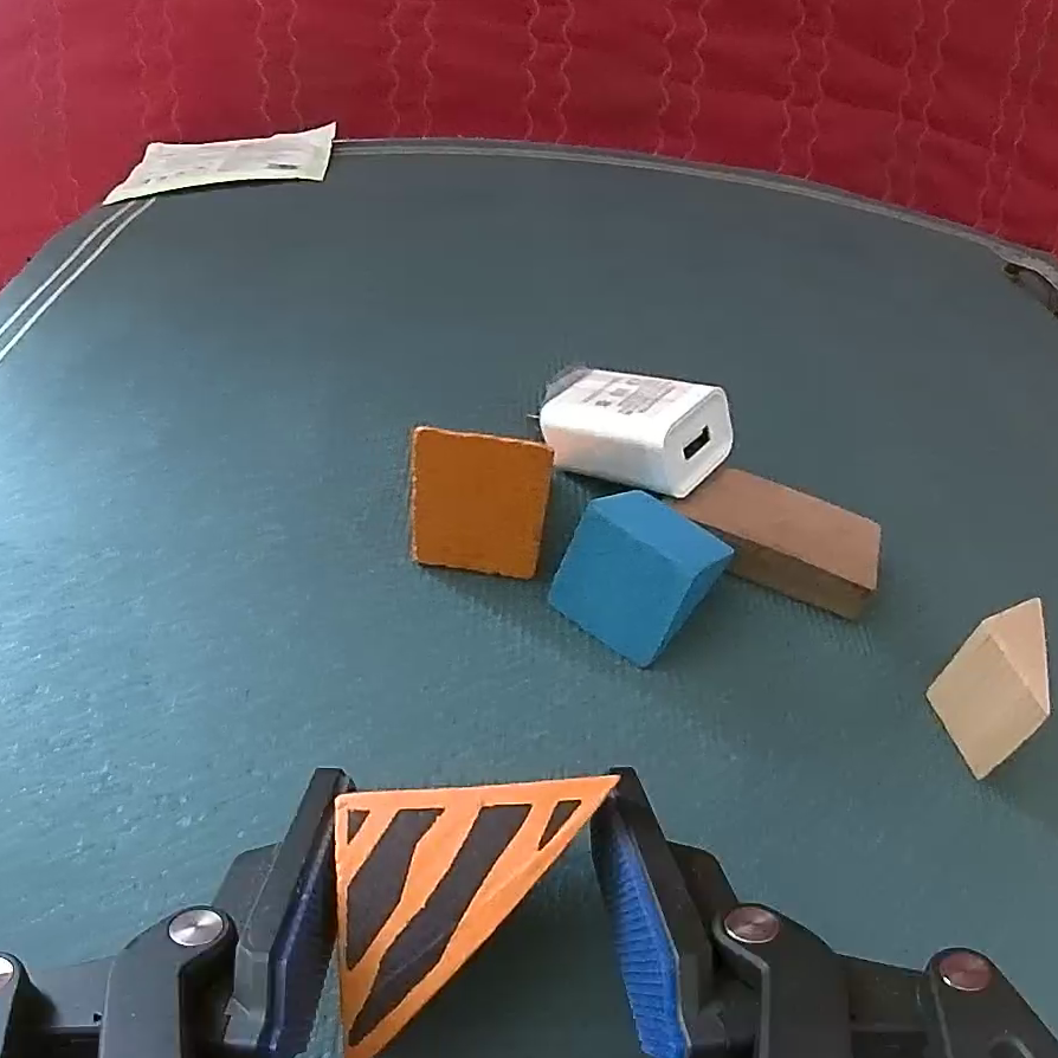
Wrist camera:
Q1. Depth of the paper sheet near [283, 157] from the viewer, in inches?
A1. 15.7 inches

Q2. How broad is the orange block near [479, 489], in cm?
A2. 2.9 centimetres

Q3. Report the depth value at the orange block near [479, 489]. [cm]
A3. 15.6 centimetres

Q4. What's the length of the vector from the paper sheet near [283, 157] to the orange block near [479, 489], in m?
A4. 0.379 metres

